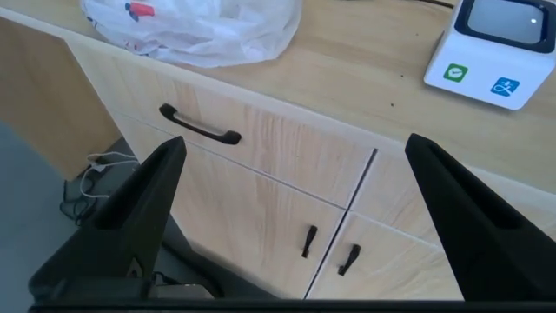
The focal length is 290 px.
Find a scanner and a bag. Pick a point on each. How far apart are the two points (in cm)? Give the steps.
Scanner: at (499, 48), depth ≈ 26.4 cm
Bag: at (192, 25), depth ≈ 24.9 cm
Gap in the image plane ≈ 28.2 cm
Depth gap = 26.4 − 24.9 = 1.5 cm
Straight-line distance = √(gap in the image plane² + depth gap²) = √(28.2² + 1.5²) = 28.2 cm
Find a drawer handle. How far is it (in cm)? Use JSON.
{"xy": [200, 126], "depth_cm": 38.9}
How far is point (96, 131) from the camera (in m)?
1.377
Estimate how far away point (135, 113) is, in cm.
43.9
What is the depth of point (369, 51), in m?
0.345
